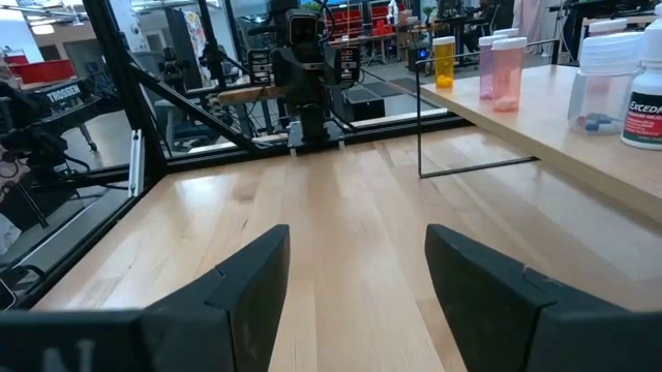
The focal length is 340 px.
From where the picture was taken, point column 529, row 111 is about 30 cm away.
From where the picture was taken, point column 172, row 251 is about 44 cm away.
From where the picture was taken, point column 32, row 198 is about 261 cm away.
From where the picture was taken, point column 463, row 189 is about 49 cm away.
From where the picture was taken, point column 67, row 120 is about 75 cm away.
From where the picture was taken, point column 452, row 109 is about 38 cm away.
